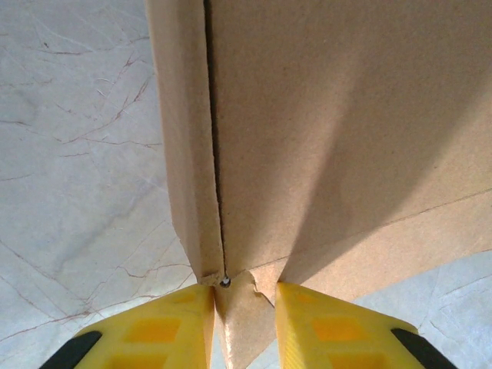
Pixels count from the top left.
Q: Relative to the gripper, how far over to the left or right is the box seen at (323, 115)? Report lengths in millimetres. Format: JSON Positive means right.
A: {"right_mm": 17}
